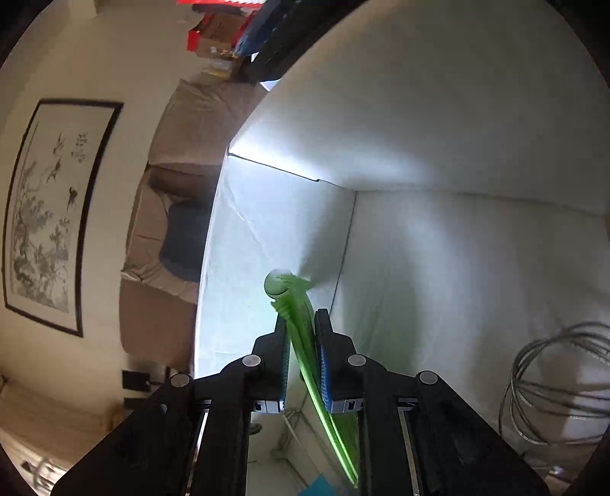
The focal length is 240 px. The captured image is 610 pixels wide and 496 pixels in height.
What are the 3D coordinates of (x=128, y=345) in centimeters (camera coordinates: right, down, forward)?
(-110.0, 58.5, 112.2)

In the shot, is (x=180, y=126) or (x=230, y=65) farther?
(x=230, y=65)

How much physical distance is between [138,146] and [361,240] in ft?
5.30

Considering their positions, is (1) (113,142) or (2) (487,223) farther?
(1) (113,142)

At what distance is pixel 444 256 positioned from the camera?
10.3 cm

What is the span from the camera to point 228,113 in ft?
3.37

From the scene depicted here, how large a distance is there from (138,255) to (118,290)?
0.43m

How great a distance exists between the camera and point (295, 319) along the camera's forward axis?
10.9 centimetres

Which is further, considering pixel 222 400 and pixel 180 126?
pixel 180 126

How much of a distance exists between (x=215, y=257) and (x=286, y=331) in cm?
6.8

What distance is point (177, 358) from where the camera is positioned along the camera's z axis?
3.950ft

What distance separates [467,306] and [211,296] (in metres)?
0.15

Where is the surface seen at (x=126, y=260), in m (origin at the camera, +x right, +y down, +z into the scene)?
(-0.949, 0.039, 1.028)

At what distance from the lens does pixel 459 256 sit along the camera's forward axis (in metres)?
0.10

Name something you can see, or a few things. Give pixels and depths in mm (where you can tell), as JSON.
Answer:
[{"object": "wire whisk", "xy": [553, 381]}, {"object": "green packet", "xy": [301, 336], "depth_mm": 106}, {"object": "white box", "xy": [419, 133]}]

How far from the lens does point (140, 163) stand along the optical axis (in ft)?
3.82

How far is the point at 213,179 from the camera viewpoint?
45.15 inches

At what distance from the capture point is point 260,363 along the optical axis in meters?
0.08
